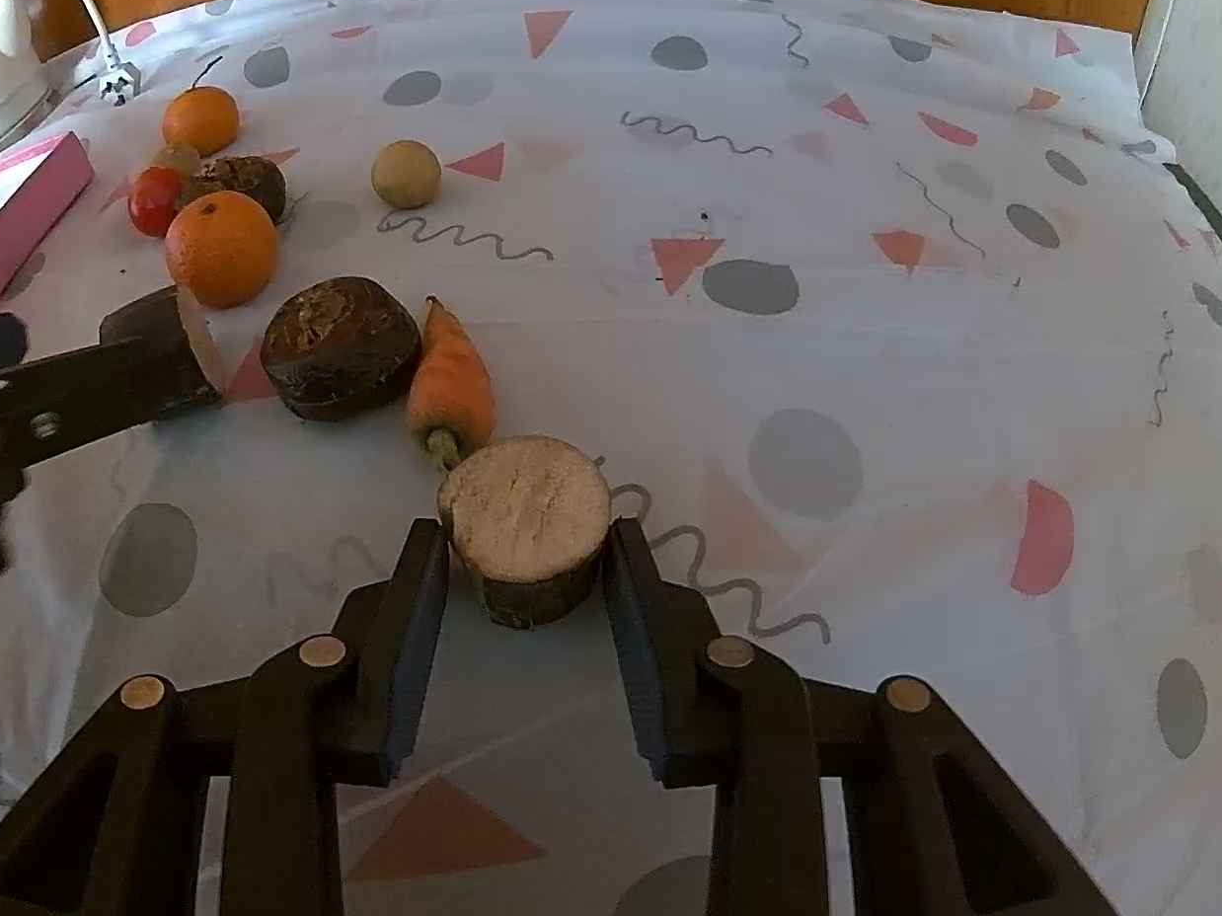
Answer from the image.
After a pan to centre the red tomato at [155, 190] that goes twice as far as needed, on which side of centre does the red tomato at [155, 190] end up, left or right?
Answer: Right.
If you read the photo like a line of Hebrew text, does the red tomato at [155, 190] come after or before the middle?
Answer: After.
